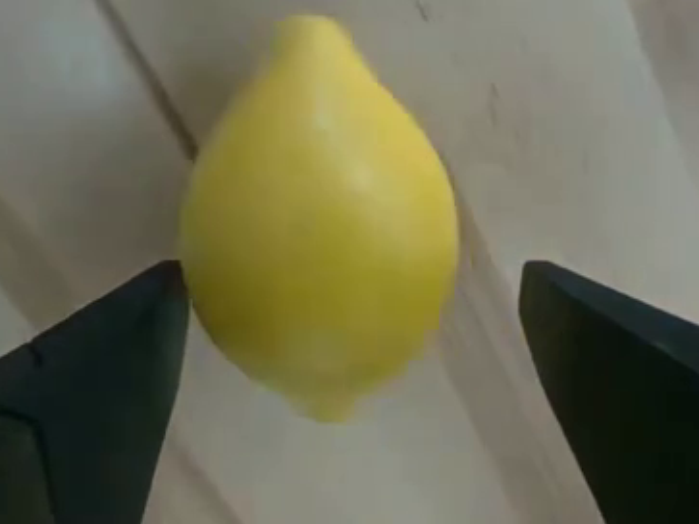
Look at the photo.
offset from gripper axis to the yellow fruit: Left 1.0cm and up 1.8cm
